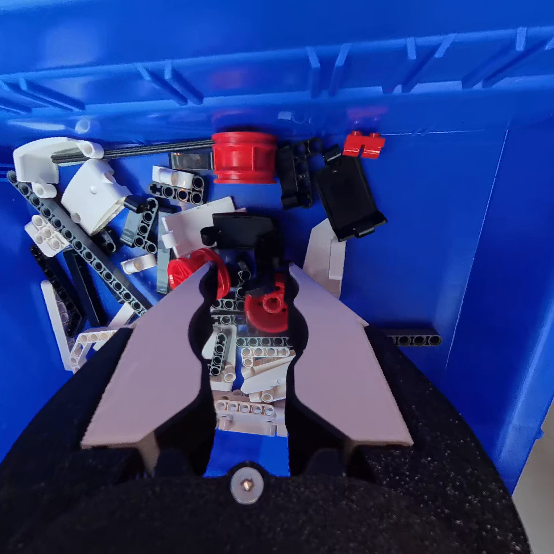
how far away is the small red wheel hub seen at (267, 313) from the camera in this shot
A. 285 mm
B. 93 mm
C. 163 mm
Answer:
C
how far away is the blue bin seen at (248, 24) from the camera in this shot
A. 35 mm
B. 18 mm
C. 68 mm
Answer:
C
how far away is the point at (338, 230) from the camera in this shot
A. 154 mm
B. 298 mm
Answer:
A
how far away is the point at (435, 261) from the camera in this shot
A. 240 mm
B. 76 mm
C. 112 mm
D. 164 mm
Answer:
D
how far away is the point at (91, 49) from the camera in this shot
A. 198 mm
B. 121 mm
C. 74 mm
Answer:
C
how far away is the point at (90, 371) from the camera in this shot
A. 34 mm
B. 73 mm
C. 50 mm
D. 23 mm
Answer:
B
